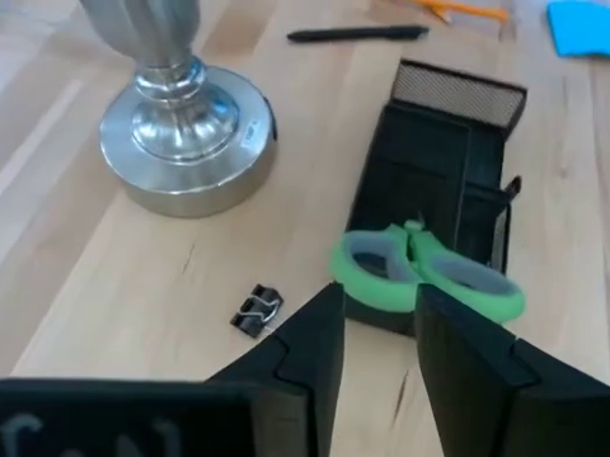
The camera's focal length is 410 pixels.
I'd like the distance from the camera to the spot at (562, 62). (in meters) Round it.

Roughly 0.40 m from the viewpoint.

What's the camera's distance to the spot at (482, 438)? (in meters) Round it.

About 0.06 m.

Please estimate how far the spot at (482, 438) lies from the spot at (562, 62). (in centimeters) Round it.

Estimated: 46 cm.

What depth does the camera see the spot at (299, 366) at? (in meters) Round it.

0.06 m.

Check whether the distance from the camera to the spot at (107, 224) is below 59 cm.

Yes.

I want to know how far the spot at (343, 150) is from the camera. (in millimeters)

I'd say 346 mm.

